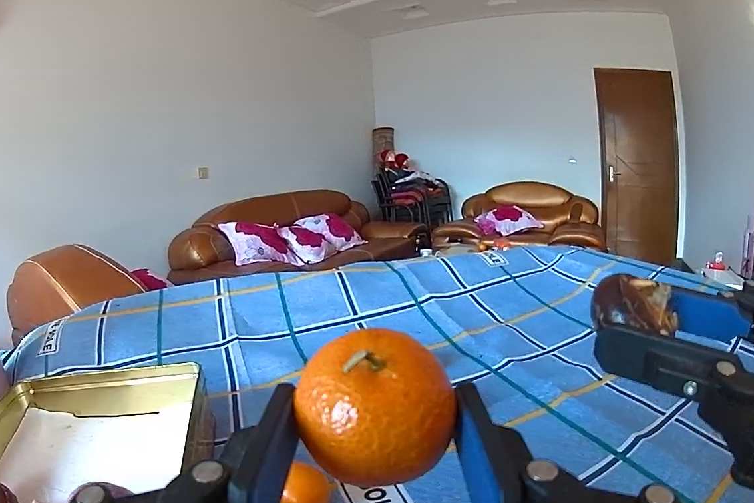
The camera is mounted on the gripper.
To slide the dark brown fruit at pixel (636,302) toward the tangerine at pixel (373,398), which way do I push it, right or left, from the camera's view?
left
Does a push to the right in the image carry the dark brown fruit at pixel (636,302) away from or toward the tangerine at pixel (373,398)?
away from
